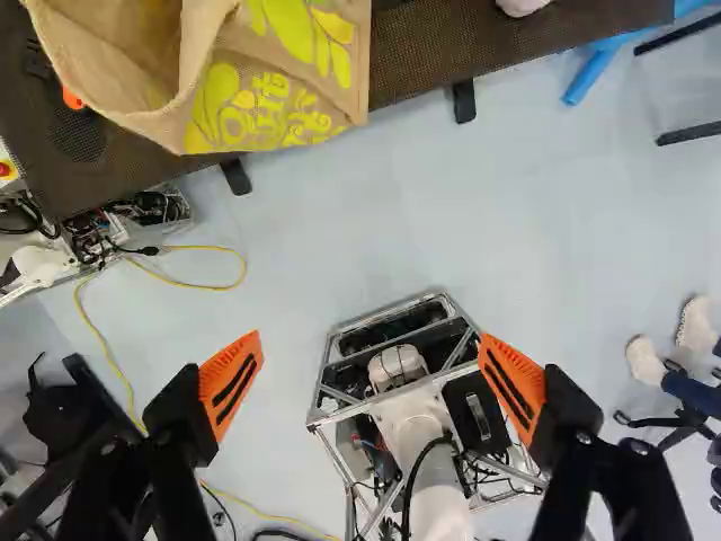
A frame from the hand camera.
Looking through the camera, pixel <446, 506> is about 495 mm away.
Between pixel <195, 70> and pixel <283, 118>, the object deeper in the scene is pixel <283, 118>.
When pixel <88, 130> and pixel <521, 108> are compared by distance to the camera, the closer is pixel <88, 130>.
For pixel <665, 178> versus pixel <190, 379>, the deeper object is pixel <665, 178>.
